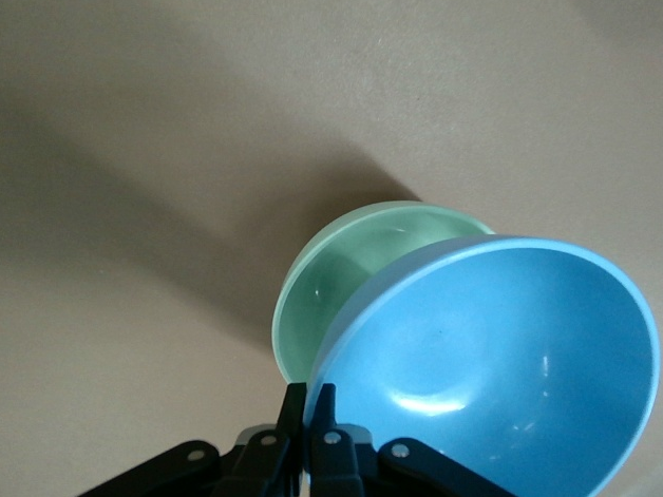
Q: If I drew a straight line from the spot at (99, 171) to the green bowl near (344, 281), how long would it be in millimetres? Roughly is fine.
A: Approx. 143 mm.
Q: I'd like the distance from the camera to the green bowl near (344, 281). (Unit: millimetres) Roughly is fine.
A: Approx. 242 mm.
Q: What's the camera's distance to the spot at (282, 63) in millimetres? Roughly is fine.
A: Approx. 203 mm.
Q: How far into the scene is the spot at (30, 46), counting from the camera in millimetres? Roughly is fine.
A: Approx. 182 mm.
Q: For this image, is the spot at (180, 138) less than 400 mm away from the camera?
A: Yes.
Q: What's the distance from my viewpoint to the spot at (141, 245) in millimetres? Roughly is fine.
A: Approx. 228 mm.
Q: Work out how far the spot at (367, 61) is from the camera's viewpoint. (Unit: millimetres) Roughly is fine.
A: Approx. 209 mm.
